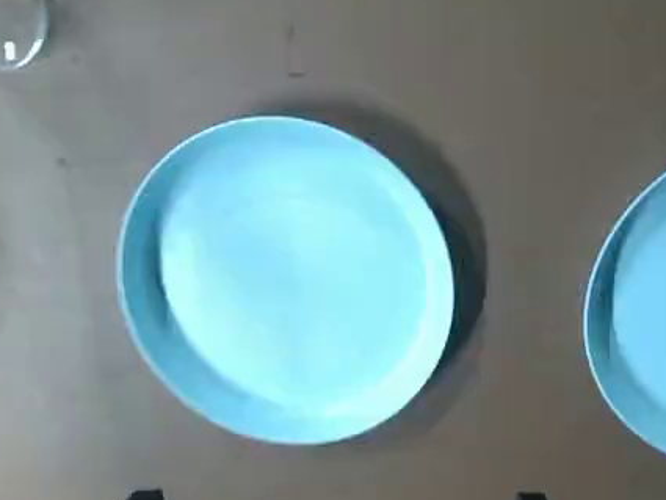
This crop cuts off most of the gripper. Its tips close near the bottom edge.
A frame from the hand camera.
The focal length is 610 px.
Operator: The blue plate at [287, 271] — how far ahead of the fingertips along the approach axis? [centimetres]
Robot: Roughly 18.9 centimetres ahead of the tips.
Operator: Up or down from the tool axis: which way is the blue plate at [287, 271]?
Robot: You'd move up.
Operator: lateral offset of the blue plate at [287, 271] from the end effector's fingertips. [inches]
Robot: Roughly 1.7 inches to the left.
